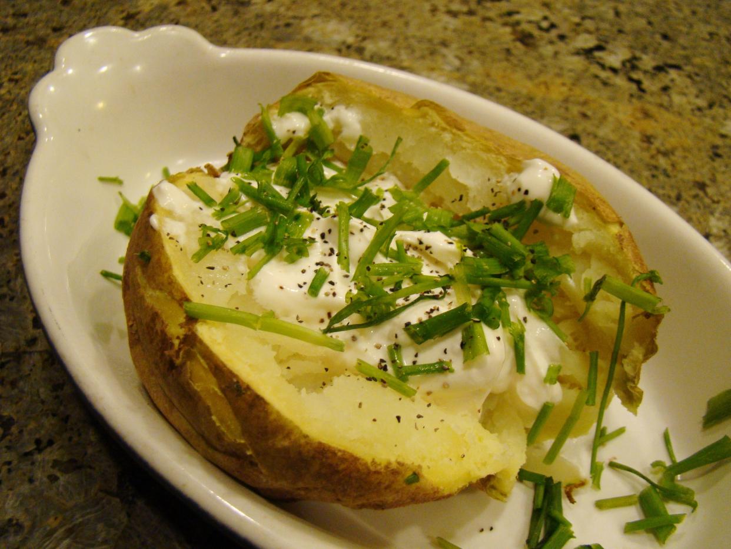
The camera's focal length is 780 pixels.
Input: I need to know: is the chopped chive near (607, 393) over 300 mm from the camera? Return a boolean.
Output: False
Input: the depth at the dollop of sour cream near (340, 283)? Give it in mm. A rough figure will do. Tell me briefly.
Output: Approximately 160 mm.
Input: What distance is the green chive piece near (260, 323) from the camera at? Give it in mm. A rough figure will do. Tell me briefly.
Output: It's about 148 mm away.
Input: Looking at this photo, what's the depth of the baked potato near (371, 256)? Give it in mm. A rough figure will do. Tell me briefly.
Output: I'd estimate 162 mm.
